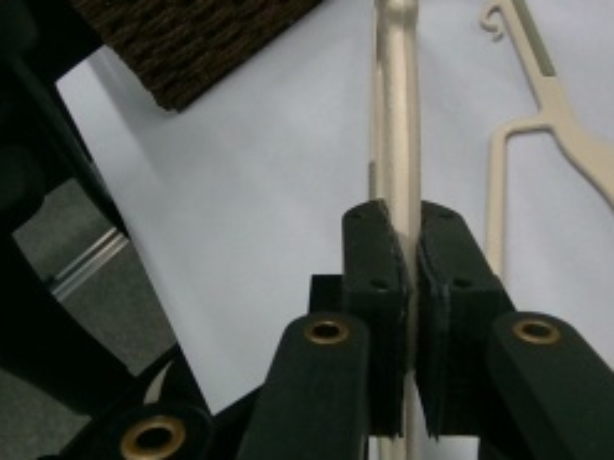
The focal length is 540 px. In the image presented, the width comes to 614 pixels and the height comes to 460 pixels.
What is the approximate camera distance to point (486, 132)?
23.9 centimetres

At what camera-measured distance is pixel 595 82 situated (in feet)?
0.739

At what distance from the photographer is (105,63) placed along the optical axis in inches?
18.29

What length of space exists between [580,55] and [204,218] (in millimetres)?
206

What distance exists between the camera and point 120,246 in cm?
137.5

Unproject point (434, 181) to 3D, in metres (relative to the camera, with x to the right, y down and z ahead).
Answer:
(0.058, -0.022, 0.238)

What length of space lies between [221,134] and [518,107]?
6.94 inches

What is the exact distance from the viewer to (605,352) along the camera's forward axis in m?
0.169

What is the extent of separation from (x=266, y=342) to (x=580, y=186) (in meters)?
0.144

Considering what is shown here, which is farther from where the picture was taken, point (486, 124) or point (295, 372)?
point (486, 124)

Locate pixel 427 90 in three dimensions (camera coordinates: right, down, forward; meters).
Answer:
(0.062, -0.072, 0.271)

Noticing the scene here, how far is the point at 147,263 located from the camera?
29.9 centimetres

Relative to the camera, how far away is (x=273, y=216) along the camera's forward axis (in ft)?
0.898

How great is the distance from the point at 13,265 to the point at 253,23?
27.4 cm

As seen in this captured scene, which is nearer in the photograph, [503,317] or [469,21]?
[503,317]

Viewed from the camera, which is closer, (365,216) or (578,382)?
(578,382)

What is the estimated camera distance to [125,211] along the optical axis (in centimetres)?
33.5
